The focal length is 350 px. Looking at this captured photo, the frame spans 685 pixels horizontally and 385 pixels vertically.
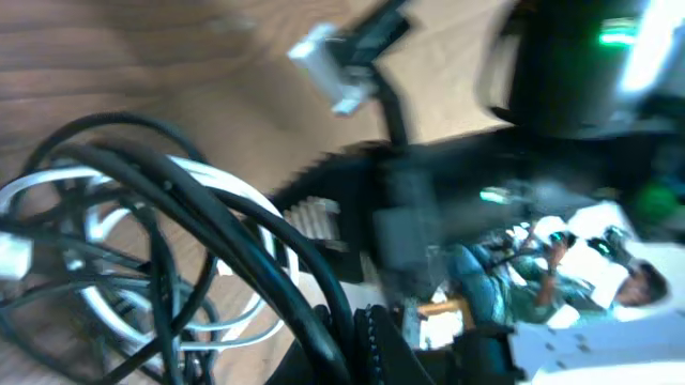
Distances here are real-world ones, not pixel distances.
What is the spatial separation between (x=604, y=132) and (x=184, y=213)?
6.41 inches

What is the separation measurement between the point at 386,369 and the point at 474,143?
14.0 centimetres

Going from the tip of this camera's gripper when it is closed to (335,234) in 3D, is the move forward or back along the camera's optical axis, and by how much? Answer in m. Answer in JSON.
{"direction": "forward", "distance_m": 0.077}

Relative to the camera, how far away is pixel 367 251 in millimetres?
168

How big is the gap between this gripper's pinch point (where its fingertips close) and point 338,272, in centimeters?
8.1

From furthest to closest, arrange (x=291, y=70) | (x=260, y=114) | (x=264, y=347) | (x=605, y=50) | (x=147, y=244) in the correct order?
1. (x=291, y=70)
2. (x=260, y=114)
3. (x=264, y=347)
4. (x=147, y=244)
5. (x=605, y=50)

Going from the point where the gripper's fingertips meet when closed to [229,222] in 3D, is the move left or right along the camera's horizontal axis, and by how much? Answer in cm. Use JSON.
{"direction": "left", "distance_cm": 2.5}

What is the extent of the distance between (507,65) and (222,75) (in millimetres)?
254

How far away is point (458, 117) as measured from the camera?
792 mm

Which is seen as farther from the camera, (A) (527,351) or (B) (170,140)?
(A) (527,351)

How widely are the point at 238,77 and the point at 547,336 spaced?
41.2cm

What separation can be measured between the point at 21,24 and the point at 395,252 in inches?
8.83

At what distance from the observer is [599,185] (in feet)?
0.559

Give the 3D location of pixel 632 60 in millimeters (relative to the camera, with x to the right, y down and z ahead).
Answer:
(104, -49, 125)

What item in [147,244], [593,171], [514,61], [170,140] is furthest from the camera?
[170,140]

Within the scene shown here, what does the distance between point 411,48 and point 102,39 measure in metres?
0.639

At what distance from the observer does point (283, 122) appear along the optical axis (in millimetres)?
395

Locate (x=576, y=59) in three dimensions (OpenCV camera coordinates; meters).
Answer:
(0.086, -0.050, 0.129)

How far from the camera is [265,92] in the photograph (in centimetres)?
37.7

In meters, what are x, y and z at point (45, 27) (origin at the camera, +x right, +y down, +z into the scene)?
(-0.166, -0.092, 0.189)

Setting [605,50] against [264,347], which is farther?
[264,347]

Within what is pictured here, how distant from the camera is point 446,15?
2.304 feet

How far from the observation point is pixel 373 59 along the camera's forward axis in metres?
0.158

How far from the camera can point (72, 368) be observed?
0.162 meters

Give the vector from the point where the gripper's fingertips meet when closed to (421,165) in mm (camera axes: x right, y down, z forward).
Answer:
(37, -47, 72)

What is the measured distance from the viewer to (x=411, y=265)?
153mm

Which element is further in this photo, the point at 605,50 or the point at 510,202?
the point at 510,202
